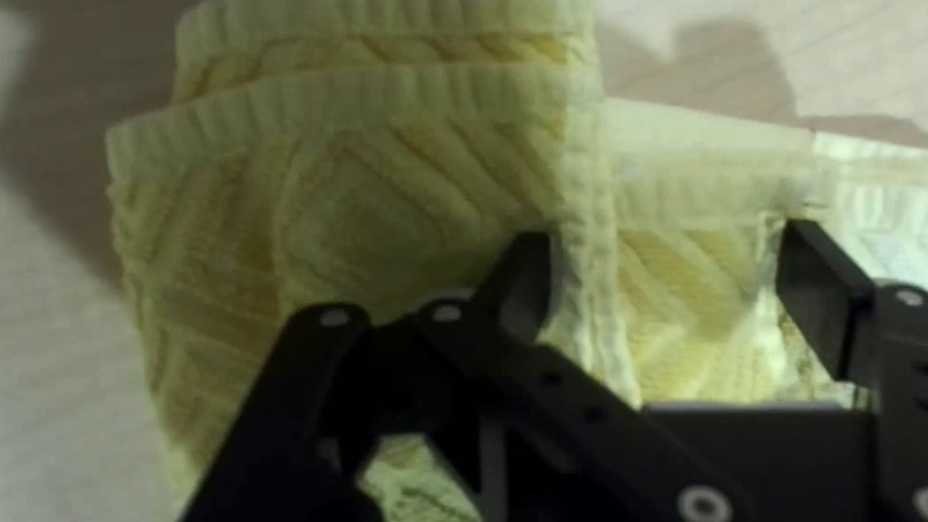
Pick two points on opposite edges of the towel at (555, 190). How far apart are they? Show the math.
True size ≈ 18.4 cm
Endpoints: (123, 260), (868, 141)
Apparent size = √((868 - 123)² + (260 - 141)²) = 754 px
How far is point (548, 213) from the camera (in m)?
0.147
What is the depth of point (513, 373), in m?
0.093
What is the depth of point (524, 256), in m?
0.136
